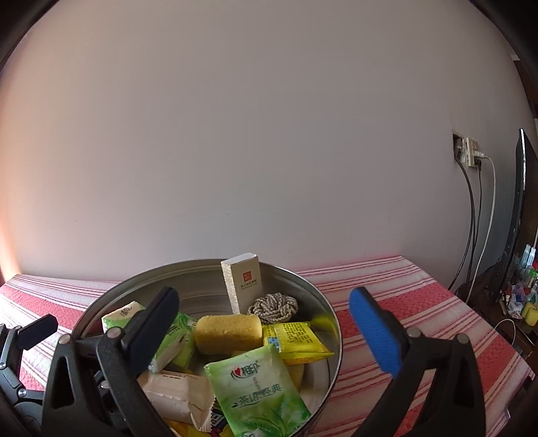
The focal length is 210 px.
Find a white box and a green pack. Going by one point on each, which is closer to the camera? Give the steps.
White box: pixel (241, 273), depth: about 25.9 cm
Green pack: pixel (260, 402), depth: about 9.7 cm
Compare the depths: 9.7 < 25.9
Closer: green pack
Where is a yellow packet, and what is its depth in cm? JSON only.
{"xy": [298, 345], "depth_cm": 15.5}
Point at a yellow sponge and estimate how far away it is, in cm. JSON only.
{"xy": [217, 334], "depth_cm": 18.3}
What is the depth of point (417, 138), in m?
0.301
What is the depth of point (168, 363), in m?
0.142
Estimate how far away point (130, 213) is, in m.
0.301
